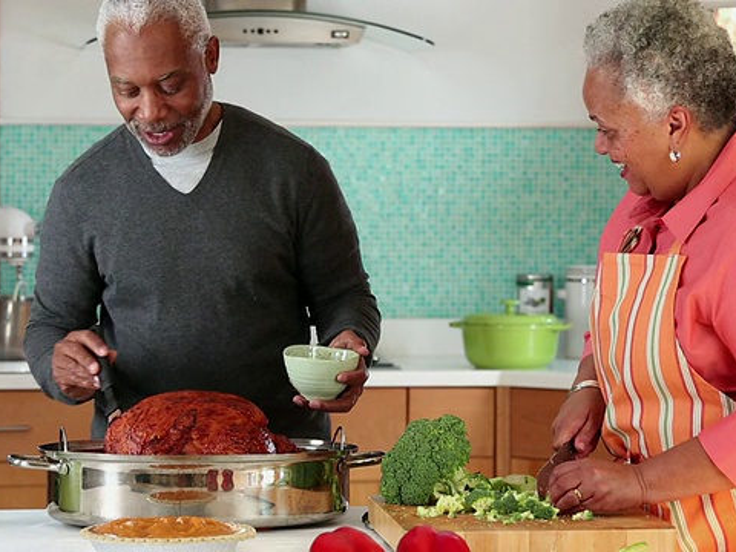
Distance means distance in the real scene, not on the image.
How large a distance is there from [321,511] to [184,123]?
74cm

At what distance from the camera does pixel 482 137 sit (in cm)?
462

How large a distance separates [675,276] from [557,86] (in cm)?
271

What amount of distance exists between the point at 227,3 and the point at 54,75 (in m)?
0.66

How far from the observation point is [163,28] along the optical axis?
2.39 m

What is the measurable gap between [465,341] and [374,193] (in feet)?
2.05

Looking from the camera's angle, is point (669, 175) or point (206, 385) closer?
point (669, 175)

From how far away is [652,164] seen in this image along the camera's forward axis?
2006mm

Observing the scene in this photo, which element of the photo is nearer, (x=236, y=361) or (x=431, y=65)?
(x=236, y=361)

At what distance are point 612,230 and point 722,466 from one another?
0.51m

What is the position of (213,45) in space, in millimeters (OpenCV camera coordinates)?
(-263, -394, 2550)

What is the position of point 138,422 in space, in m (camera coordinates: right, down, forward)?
(-0.32, 0.20, 2.06)

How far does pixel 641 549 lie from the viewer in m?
1.50

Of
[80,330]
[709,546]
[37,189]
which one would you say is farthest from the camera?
[37,189]

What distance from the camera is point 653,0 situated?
1974 mm

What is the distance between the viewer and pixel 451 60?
15.0 ft

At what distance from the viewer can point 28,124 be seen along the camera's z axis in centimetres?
450

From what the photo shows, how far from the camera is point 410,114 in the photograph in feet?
15.0

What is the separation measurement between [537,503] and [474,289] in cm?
275

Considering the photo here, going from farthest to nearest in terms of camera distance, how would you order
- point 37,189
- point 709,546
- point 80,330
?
point 37,189 → point 80,330 → point 709,546

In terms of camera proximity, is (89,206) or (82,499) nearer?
(82,499)

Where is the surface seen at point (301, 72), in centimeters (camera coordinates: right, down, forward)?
(-20, -62, 455)

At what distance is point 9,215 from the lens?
13.4 feet
